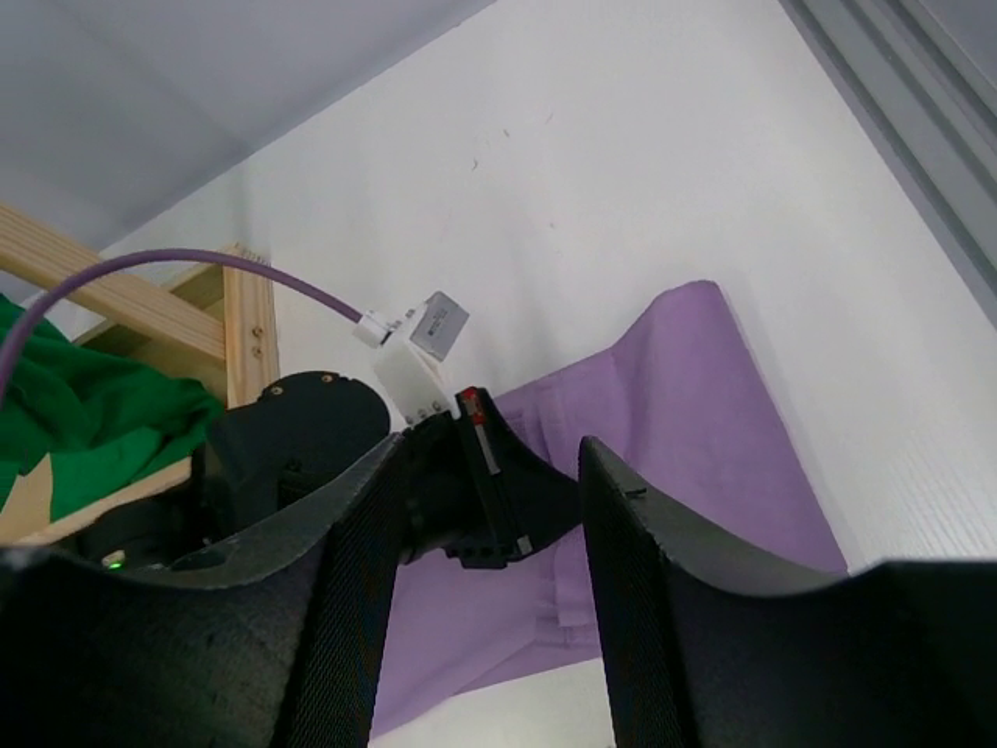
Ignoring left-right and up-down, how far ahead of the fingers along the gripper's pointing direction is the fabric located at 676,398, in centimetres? About 17.3 cm.
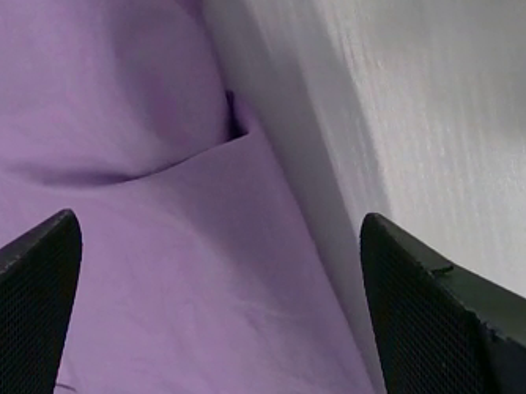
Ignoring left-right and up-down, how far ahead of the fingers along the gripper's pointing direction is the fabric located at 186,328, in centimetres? About 0.8 cm.
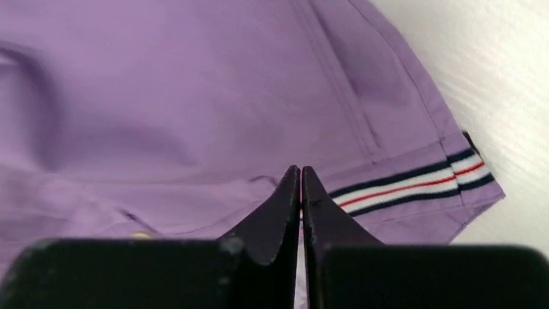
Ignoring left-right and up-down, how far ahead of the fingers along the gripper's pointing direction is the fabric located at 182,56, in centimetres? About 8.8 cm.
